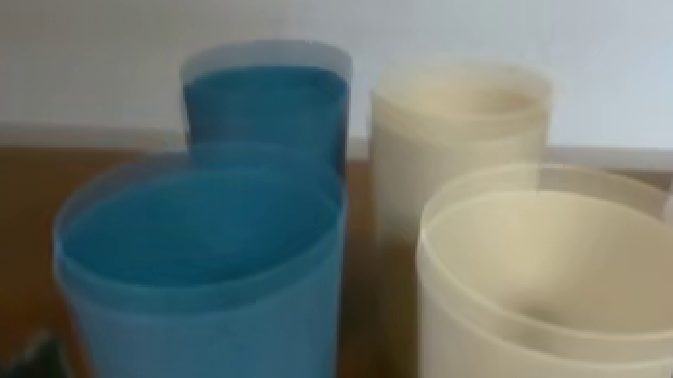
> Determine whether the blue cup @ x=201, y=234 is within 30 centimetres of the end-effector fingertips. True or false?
True.
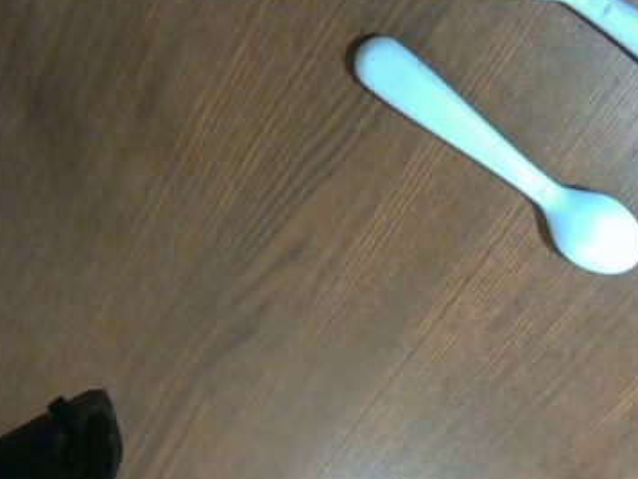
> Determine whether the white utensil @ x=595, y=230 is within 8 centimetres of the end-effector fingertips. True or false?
False.
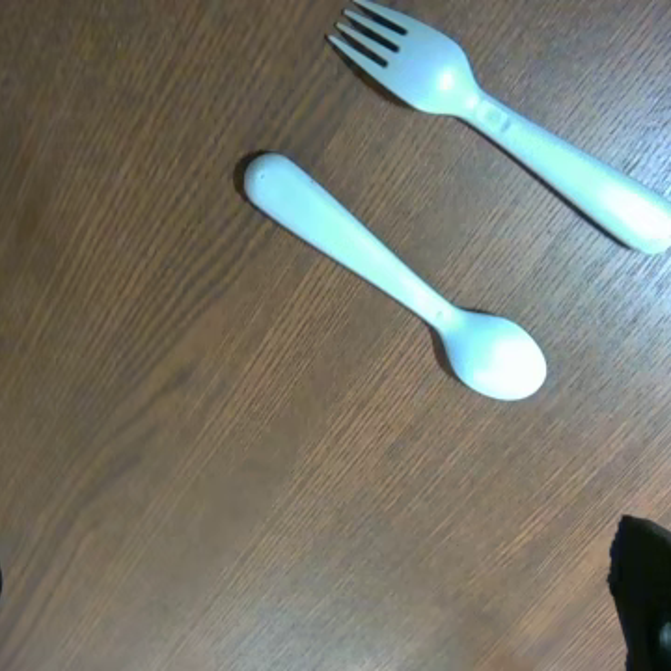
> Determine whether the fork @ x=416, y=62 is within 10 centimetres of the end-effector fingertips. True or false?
False.
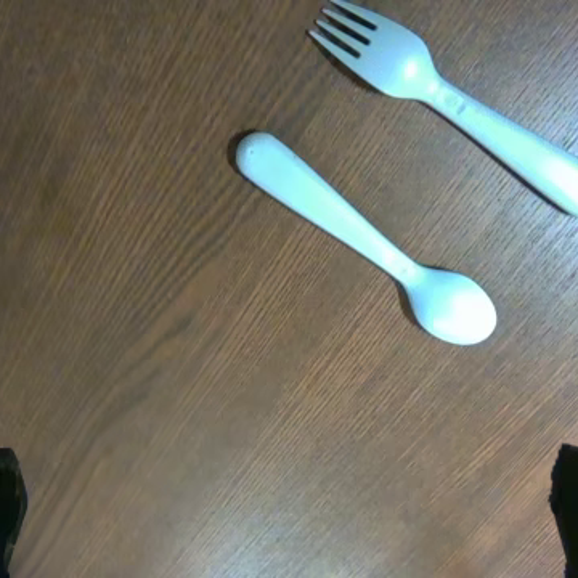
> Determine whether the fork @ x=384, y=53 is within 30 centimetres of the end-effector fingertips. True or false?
True.
